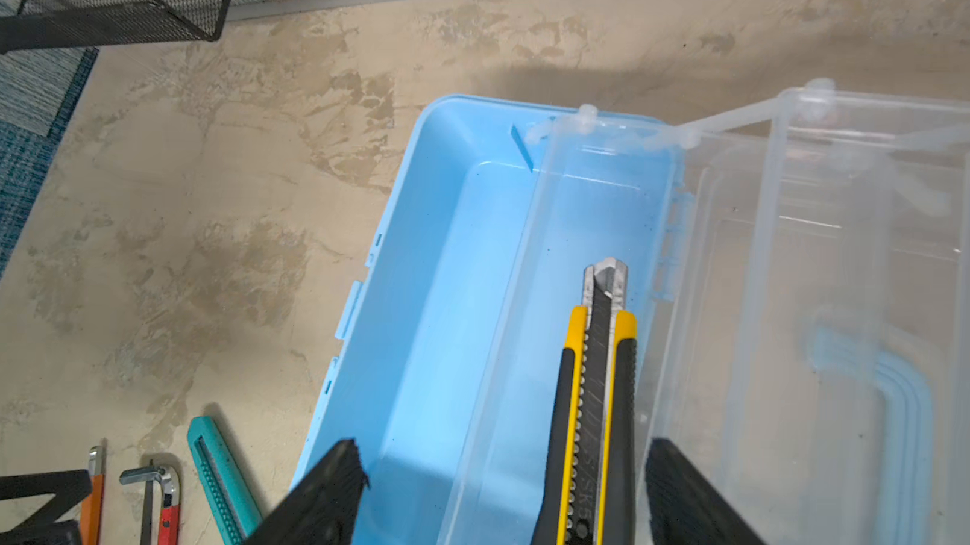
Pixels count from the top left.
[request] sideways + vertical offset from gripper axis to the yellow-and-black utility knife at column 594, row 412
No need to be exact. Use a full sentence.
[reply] The gripper should go 4 centimeters to the right and 5 centimeters down.
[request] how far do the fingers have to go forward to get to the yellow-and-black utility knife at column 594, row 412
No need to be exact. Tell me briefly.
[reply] I'd say 6 centimeters.
